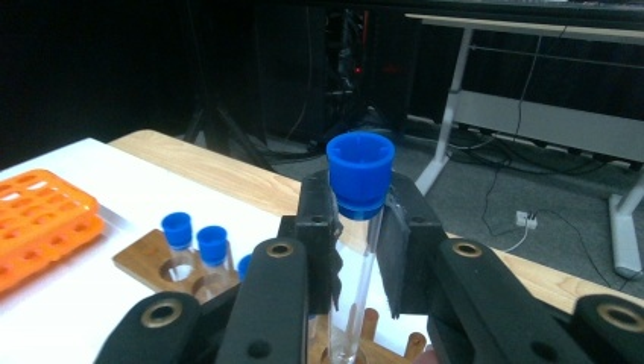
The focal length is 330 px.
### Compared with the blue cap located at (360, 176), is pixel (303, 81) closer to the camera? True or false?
false

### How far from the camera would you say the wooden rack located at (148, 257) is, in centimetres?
22.0 cm

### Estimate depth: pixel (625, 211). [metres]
1.299 m

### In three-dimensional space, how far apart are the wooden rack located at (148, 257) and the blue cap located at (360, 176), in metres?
0.204 m

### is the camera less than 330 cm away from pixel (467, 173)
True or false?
true

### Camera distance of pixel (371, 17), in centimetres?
183.5 cm

